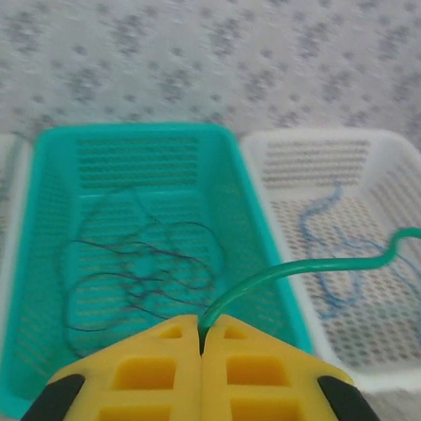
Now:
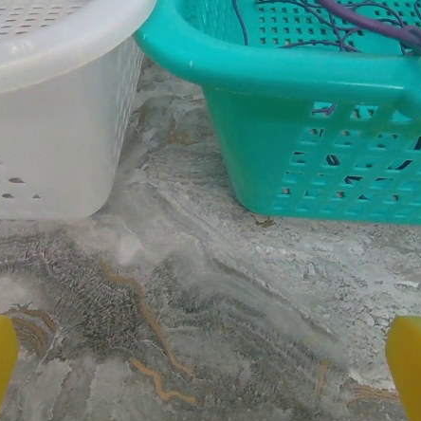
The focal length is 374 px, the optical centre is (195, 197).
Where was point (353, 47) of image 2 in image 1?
[132, 269]
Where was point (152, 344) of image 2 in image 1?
out of view
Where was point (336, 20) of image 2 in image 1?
[126, 245]
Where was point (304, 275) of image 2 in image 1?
out of view
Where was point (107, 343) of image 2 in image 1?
out of view
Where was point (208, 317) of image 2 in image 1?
out of view
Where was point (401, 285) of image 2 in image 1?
out of view
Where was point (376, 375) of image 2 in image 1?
out of view
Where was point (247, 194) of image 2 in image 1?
hidden
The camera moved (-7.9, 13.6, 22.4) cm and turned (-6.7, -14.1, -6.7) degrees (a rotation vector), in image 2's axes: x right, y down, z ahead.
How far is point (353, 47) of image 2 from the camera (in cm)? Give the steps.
In image 1: (132, 269)
Lens distortion: small
Without the rotation = (132, 269) rotated by (6.7, 14.1, 6.7) degrees = (220, 221)
Disparity in y = 221 - 47 = 174 px
Pixels from centre = 221 - 197 = 24 px
Depth = (focal length * move down - pixels from centre * move ahead) / disparity = (374 * 13.6 - 24 * 22.4) / 174 = (5086.4 - 537.6) / 174 = 4548.8 / 174 = 26.1 cm
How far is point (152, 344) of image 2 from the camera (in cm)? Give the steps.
In image 1: out of view, so can't triangulate
Estimated depth ~ 14.5 cm
